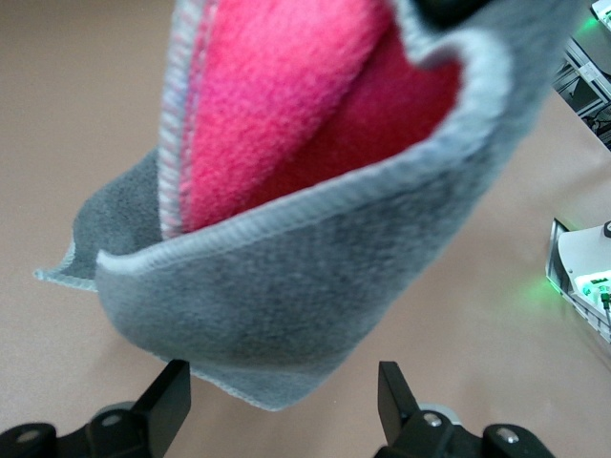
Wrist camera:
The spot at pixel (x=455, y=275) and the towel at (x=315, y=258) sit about 56.2 cm from each other.
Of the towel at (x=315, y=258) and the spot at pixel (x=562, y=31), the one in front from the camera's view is the spot at pixel (x=562, y=31).
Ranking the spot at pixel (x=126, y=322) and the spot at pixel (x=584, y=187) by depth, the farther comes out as the spot at pixel (x=584, y=187).
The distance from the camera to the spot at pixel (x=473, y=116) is 6.3 cm.
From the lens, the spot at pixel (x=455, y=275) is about 59.2 cm away.
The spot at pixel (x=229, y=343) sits 12.2 cm from the camera.
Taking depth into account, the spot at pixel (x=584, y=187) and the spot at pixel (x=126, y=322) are 117.9 cm apart.
